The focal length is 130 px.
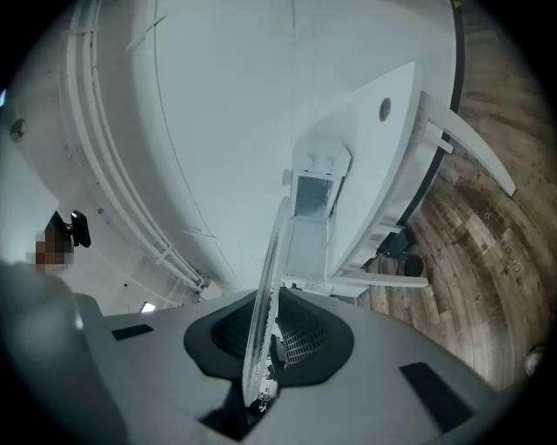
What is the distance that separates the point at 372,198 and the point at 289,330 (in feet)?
1.195

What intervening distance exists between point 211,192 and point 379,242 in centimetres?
176.2

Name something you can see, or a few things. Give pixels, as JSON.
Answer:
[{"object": "plate", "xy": [266, 286]}]

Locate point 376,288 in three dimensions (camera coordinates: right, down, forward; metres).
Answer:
(1.038, 0.686, 1.098)

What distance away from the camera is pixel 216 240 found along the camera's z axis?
186.5cm

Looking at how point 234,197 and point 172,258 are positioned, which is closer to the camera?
point 234,197

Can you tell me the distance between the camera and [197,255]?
243.0cm

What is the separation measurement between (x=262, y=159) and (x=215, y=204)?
78.4 cm

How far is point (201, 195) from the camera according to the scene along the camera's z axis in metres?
1.319

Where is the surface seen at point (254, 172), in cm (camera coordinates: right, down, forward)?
(-17.9, -40.2, 100.7)

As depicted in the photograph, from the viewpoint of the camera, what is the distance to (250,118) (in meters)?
0.721

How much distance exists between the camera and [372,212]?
0.325m

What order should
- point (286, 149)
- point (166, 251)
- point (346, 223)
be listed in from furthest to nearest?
1. point (166, 251)
2. point (286, 149)
3. point (346, 223)

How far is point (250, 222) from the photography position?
144.3 centimetres

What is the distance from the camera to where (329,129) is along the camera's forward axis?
0.664 m

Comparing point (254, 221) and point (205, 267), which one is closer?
point (254, 221)

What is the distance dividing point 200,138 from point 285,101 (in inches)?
28.45

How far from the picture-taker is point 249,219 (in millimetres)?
1416
